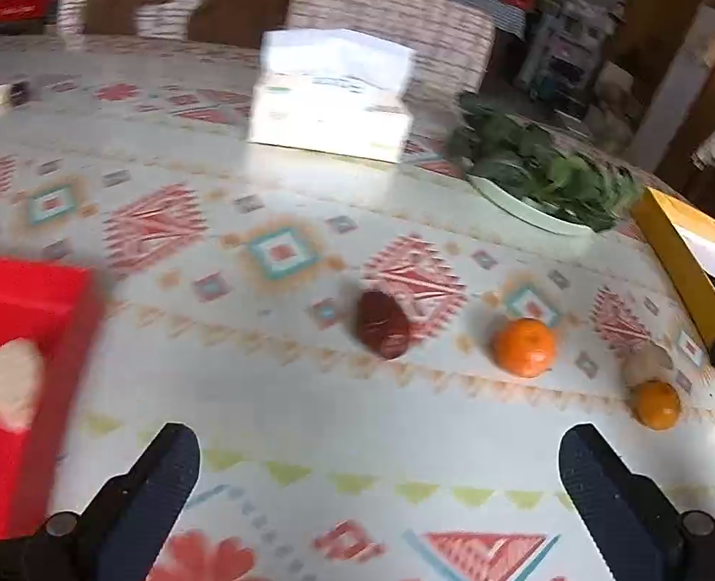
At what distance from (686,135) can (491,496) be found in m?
2.862

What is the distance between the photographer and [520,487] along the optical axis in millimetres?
205

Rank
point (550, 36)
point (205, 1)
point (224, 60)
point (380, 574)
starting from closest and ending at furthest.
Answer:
point (380, 574) → point (224, 60) → point (205, 1) → point (550, 36)

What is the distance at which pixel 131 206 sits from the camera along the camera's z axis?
0.937ft

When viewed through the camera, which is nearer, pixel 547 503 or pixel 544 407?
pixel 547 503

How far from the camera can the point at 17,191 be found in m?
0.269

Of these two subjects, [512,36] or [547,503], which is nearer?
[547,503]

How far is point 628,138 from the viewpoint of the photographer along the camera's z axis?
103.96 inches

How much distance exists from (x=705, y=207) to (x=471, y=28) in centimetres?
132.8

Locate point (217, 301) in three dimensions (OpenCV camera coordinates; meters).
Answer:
(-0.079, 0.006, 0.246)

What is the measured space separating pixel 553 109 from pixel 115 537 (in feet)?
12.788

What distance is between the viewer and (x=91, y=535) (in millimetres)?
62

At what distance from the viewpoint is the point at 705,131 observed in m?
1.912

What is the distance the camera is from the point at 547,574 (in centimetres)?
17.2

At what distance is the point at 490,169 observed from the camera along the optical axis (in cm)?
38.2

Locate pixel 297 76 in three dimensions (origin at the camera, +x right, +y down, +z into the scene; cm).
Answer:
(-5.4, -18.5, 35.7)

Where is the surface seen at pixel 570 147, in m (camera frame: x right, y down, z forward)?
(0.318, -0.218, 0.598)

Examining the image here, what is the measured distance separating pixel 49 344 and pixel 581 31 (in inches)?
159.04

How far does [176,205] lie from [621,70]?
3787 millimetres

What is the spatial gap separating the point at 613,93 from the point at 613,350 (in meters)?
3.521

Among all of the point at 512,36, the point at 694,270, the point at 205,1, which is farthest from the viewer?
the point at 512,36

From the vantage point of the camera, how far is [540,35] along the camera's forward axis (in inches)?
122.94

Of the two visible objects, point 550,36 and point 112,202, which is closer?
point 112,202
